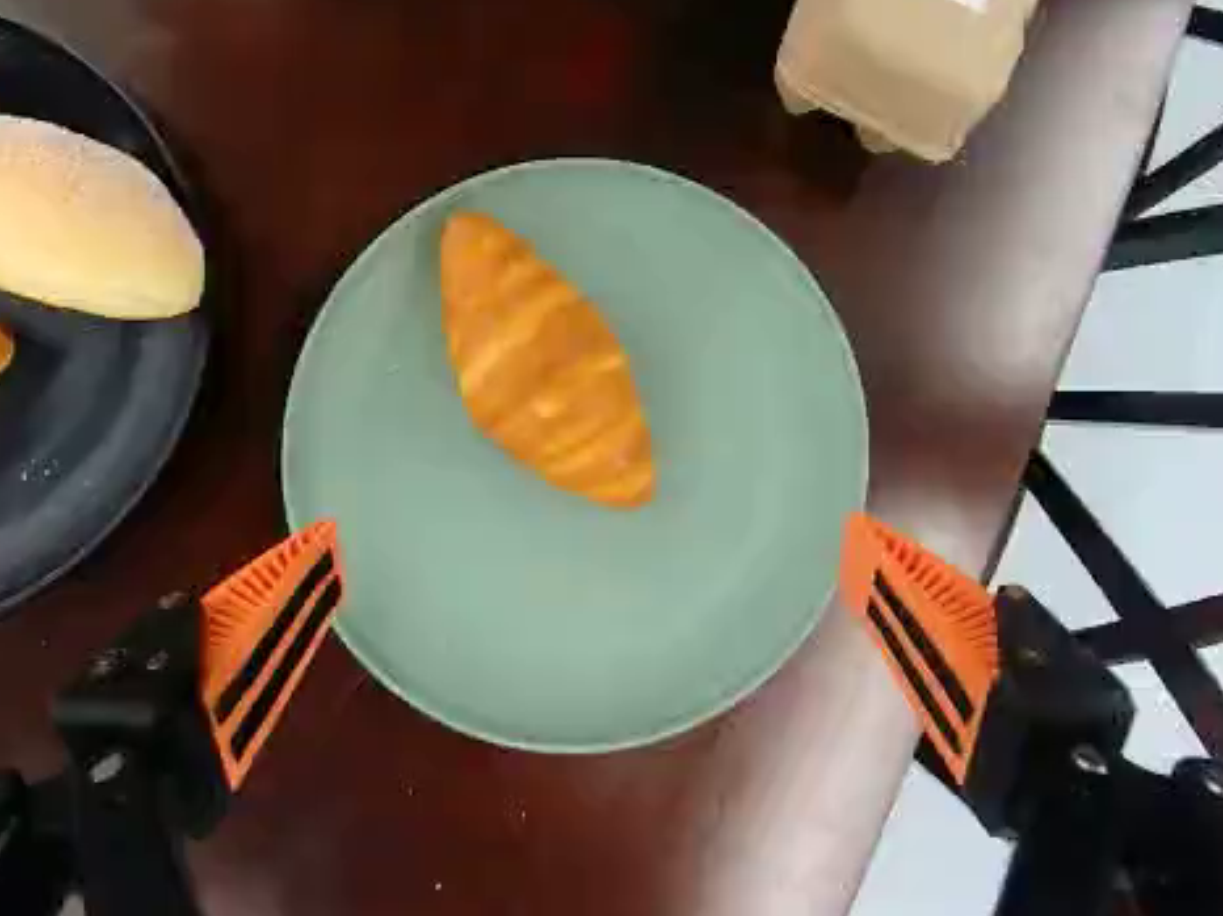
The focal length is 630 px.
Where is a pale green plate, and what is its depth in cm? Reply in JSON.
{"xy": [541, 618], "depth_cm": 27.9}
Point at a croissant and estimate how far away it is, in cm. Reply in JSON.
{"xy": [541, 366], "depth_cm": 24.7}
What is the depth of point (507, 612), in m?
0.277
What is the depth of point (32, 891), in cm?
10.2
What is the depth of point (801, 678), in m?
0.301
